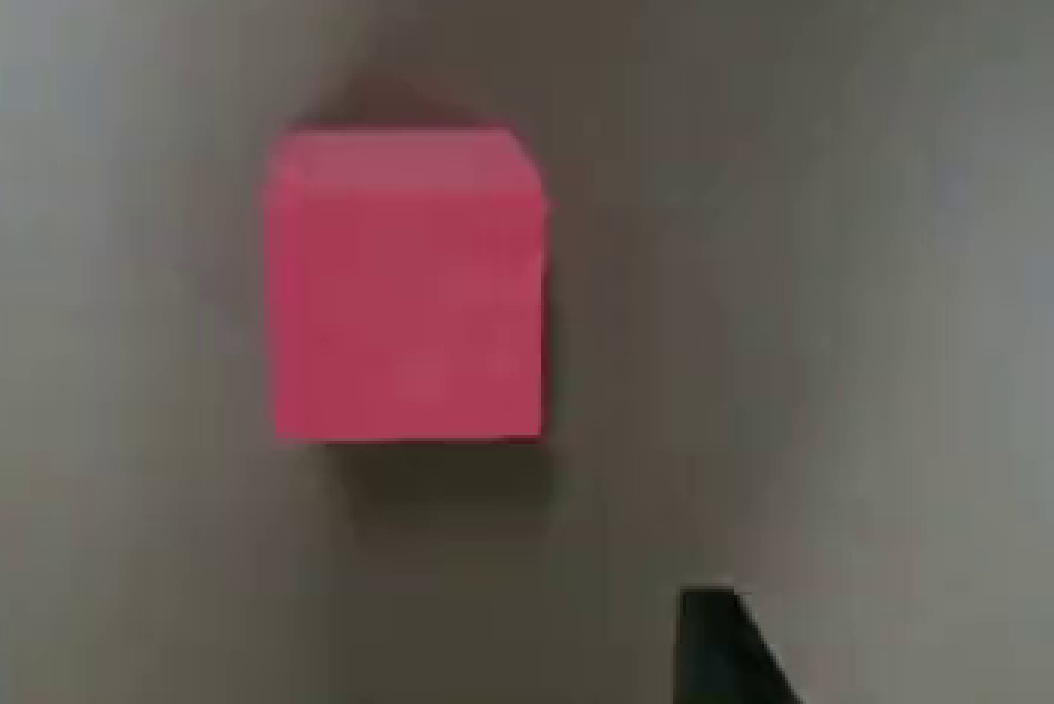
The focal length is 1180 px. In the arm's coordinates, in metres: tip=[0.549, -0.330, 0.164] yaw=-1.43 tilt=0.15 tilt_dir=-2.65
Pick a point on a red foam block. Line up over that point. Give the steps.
Red foam block: at (403, 285)
Spot straight below the gripper: (346, 337)
Error right in the image ≈ 0.012 m
Error up in the image ≈ 0.011 m
Image right, in the arm's axes = (cos(yaw), sin(yaw)) = (cos(-1.43), sin(-1.43)) = (0.140, -0.990)
Image up, in the arm's axes = (-sin(yaw), cos(yaw)) = (0.990, 0.140)
Move = error right * image right + error up * image up = 0.012 * (0.140, -0.990) + 0.011 * (0.990, 0.140) = (0.013, -0.010) m
Target = tip + move = (0.549, -0.330) + (0.013, -0.010) = (0.562, -0.340) m
Length of the move = sqrt(0.013^2 + (-0.010)^2) = 0.016 m
Lined up already (within 0.02 m)? 0.016 < 0.02, so yes
